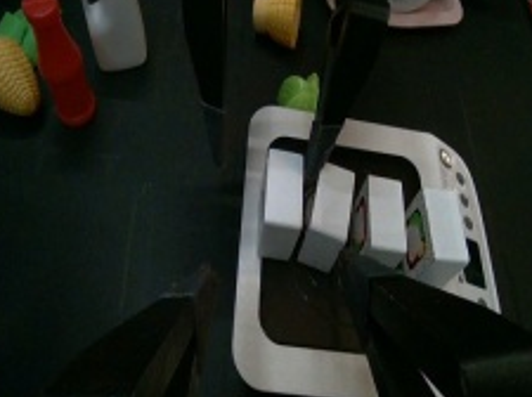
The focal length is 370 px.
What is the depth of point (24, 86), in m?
0.26
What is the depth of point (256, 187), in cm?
24.5
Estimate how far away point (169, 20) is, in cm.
33.3
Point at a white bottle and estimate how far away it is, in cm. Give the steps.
Pixel: (109, 3)
Edge pixels: (88, 18), (139, 7)
Apparent size = √((139 − 88)² + (18 − 7)²) = 52 px
Real size ≈ 3.7 cm
Depth = focal length × real size / apparent size = 370 × 3.7 / 52 = 26.3 cm
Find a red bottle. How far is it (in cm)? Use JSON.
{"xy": [60, 57], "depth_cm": 23.8}
